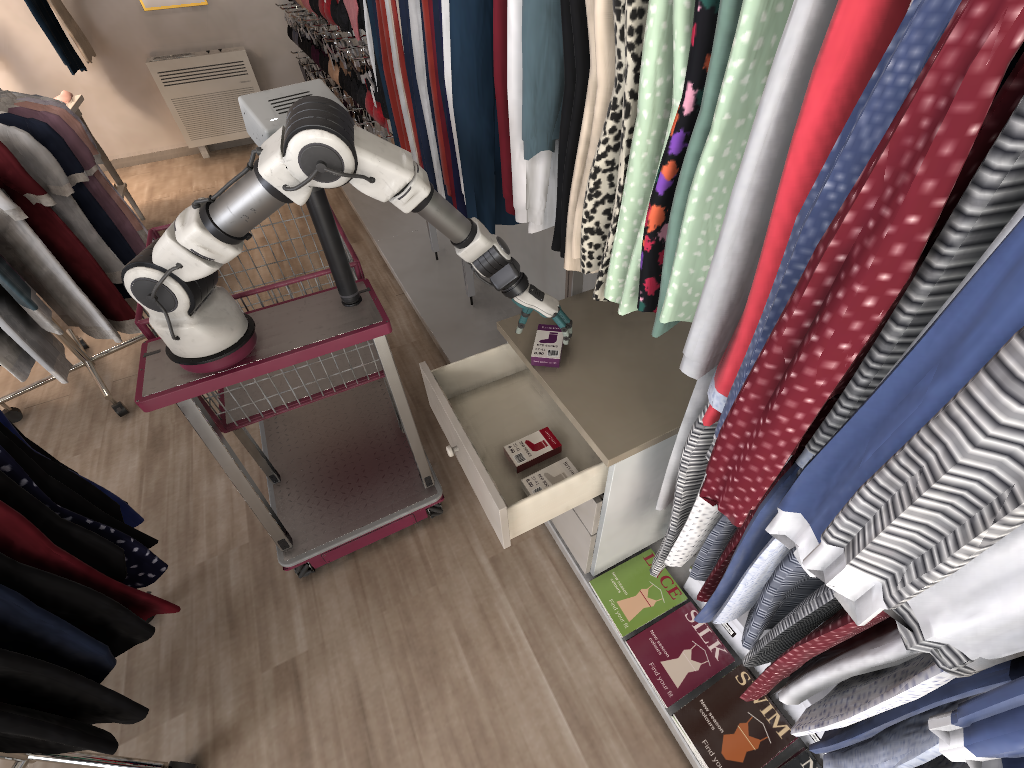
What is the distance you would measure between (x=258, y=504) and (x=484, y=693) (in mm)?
821

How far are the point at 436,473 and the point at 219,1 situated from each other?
16.169 feet

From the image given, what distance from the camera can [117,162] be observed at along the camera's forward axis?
4.382m

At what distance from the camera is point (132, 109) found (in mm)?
4211

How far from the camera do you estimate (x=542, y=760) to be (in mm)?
1149

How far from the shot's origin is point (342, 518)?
148.6cm

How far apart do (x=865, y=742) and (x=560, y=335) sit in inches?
37.32

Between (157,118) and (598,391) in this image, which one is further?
(157,118)

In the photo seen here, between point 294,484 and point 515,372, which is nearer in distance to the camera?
point 515,372

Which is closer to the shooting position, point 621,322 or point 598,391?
point 598,391

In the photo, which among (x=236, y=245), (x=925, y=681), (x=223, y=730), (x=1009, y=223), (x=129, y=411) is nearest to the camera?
(x=1009, y=223)

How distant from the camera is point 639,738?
1.171 meters

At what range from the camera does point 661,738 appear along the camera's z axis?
116.9 centimetres

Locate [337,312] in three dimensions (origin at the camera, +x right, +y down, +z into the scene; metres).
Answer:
(-0.412, -0.169, 1.077)

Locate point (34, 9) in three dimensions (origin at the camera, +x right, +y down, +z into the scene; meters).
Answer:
(-3.414, -2.678, 3.265)

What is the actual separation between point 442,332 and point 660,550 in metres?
1.534

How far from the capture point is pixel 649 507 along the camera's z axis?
4.017 ft

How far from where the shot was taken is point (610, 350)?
45.75 inches

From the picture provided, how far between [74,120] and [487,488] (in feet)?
6.867

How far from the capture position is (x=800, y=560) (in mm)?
570

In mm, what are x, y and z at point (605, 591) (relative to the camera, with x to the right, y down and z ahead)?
(273, 606, 1333)

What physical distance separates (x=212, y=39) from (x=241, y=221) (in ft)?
16.399

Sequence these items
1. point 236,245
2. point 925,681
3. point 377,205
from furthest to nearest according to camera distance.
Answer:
point 377,205 > point 236,245 > point 925,681
